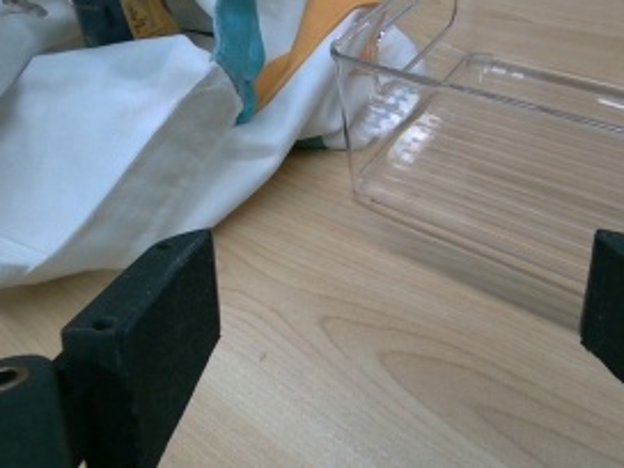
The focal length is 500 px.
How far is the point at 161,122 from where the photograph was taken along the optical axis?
20.2 cm

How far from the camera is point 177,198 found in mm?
221

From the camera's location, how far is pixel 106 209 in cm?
21.0

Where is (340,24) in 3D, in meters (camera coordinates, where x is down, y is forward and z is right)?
(-0.104, 0.245, 0.015)

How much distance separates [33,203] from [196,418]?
0.155m

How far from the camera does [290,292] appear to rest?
215 millimetres

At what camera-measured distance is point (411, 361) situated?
0.607 feet

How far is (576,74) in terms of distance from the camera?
0.948 feet

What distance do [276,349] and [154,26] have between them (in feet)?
0.710

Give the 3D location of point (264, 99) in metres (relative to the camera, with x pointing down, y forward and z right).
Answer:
(-0.066, 0.247, -0.022)

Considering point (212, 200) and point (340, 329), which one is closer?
point (340, 329)

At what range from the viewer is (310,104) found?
0.239 m

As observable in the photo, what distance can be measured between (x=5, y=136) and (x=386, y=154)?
22.1cm

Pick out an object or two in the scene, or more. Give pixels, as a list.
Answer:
- clear tray [606, 145]

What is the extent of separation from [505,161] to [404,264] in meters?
0.083

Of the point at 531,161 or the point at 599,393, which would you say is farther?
the point at 531,161

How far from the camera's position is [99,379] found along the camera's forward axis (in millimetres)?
68

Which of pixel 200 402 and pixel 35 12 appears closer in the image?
pixel 200 402
